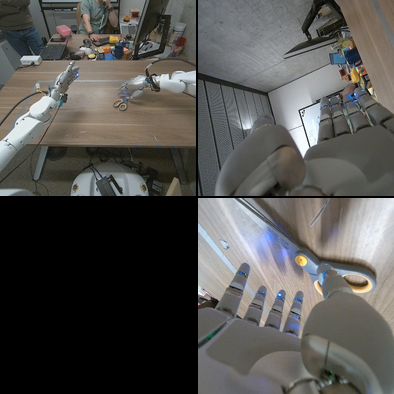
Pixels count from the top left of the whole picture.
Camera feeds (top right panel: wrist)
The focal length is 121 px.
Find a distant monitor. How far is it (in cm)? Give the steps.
Pixel: (314, 44)
Opposite edges: (285, 53), (334, 37)
Size in pixels = sqrt((334 - 285)^2 + (53 - 37)^2) = 52 px
Physical size ≈ 35.0 cm
Distance = focal length * physical size / size in pixels = 121 * 35.0 / 52 = 81.4 cm
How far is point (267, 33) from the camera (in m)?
1.281
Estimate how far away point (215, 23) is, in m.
1.000
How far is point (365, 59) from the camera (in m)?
0.504
